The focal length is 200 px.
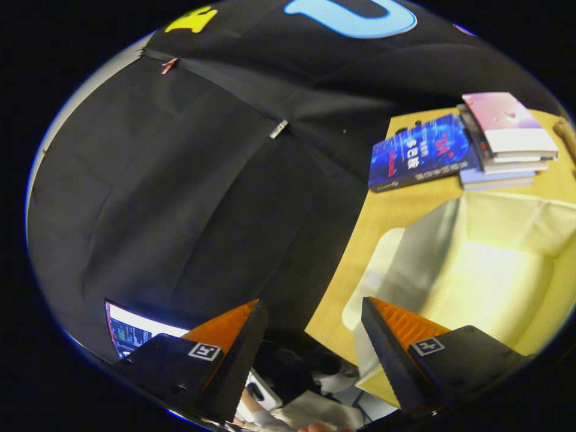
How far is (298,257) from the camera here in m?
0.80

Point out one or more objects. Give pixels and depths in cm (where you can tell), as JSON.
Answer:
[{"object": "blue book", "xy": [420, 153], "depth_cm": 35.0}, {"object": "lit screen", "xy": [132, 330]}, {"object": "storage box", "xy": [496, 264]}, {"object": "wooden table", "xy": [381, 222], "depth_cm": 43.2}]

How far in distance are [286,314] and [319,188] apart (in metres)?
0.66

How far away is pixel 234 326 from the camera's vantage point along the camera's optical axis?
3.77 inches

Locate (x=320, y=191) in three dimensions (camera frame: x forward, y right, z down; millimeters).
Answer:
(850, 141, -126)

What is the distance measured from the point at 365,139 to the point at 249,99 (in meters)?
0.54

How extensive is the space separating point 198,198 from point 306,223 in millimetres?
445

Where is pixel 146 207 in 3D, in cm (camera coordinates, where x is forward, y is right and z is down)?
(53.3, -47.9, -3.9)

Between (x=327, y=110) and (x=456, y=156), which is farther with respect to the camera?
(x=327, y=110)

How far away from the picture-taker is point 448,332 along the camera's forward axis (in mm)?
53

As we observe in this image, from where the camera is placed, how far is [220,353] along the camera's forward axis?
0.06m

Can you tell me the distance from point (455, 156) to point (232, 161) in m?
0.67

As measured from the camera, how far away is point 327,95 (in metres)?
0.61

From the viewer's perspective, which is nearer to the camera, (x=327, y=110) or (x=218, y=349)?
(x=218, y=349)

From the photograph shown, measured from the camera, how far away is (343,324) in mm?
365

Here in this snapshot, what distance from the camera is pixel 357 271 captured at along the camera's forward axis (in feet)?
1.36

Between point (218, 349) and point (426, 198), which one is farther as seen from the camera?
point (426, 198)

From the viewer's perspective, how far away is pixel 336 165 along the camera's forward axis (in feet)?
2.92
